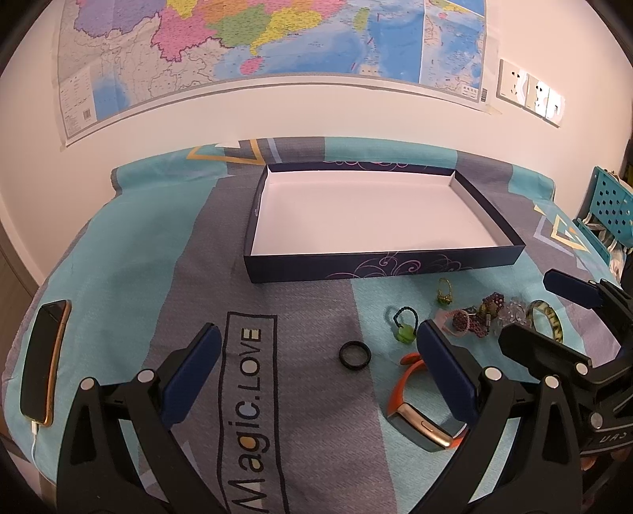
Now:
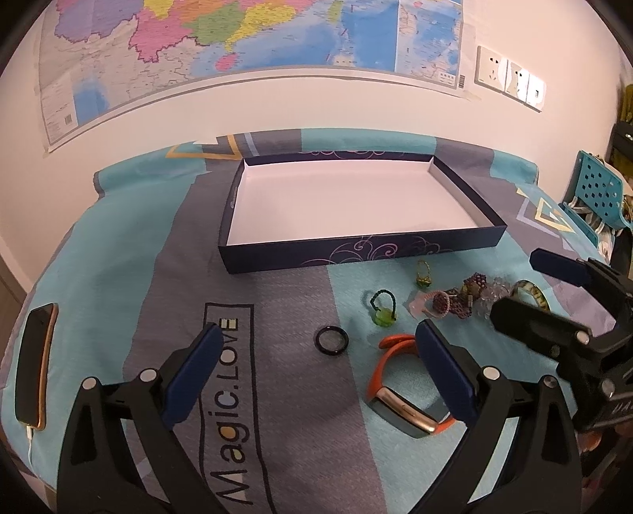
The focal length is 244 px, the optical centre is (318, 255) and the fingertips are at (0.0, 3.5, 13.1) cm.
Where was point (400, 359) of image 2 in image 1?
[421, 376]
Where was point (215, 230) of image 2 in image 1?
[238, 237]
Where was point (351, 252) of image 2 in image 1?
[376, 268]
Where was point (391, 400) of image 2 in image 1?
[411, 416]
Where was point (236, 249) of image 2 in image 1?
[262, 259]
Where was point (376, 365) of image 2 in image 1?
[397, 381]
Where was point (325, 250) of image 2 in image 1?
[351, 264]
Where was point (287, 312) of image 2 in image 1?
[311, 325]
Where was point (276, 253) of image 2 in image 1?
[301, 265]
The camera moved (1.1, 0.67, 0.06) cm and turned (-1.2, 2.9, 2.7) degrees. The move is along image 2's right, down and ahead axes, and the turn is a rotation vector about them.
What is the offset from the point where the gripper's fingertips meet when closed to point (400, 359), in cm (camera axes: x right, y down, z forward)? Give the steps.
In image 1: (421, 376)
Lens distortion: too large to triangulate
Depth by eye ≈ 14.8 cm
Right of the camera ≈ 5.6 cm
Down from the camera ≈ 7.1 cm
Offset = (right, down, depth) - fingertips = (5.6, 7.1, 14.8) - (0.0, 3.5, 13.1) = (5.6, 3.6, 1.7) cm
Would closing now pinch that exact spot? no
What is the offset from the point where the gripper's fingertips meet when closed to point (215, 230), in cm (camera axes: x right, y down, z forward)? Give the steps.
In image 1: (238, 237)
Lens distortion: small
Without the rotation = (238, 237) rotated by (1.2, -2.9, -2.7) degrees = (223, 236)
Shift in x = 223 - 215 = 8 px, too small to triangulate
Depth by eye ≈ 24.0 cm
Right of the camera ≈ -10.9 cm
Down from the camera ≈ -2.6 cm
Offset = (right, down, depth) - fingertips = (-10.9, -2.6, 24.0) - (0.0, 3.5, 13.1) = (-10.9, -6.1, 10.9) cm
Would closing now pinch that exact spot? no
